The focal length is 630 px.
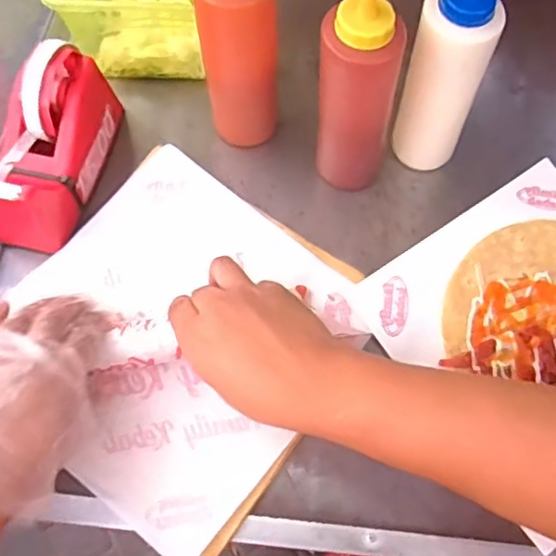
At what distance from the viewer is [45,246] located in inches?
21.81

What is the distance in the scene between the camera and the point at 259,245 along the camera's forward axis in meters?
0.556

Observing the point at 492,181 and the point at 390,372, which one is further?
the point at 492,181

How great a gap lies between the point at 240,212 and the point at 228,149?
0.074 m

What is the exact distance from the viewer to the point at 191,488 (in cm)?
48.5

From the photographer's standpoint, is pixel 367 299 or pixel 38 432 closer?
pixel 38 432

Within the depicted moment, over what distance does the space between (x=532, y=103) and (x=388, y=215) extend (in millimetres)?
205

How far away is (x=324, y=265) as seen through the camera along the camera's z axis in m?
0.548

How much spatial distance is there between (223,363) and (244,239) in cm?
16.7

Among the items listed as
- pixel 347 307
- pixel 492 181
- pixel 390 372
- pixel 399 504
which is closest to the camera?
pixel 390 372

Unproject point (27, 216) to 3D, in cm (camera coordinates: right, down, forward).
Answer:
(-20.0, -5.0, 53.7)

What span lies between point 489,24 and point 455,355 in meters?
0.256

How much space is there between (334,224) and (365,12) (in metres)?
0.202

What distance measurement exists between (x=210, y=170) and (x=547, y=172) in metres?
0.320

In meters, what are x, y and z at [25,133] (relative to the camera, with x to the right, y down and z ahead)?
(-0.202, -0.117, 0.537)

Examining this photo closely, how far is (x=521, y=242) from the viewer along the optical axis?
1.801ft

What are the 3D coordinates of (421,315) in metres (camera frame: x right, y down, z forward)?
(0.121, 0.031, 0.520)

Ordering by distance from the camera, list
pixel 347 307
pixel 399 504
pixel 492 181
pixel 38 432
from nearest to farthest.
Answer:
pixel 38 432 → pixel 399 504 → pixel 347 307 → pixel 492 181

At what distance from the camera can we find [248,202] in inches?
22.81

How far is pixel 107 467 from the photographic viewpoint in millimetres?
493

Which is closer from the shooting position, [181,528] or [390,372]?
[390,372]

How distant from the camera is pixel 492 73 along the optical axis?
633 millimetres

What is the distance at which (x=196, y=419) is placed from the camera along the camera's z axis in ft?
1.670
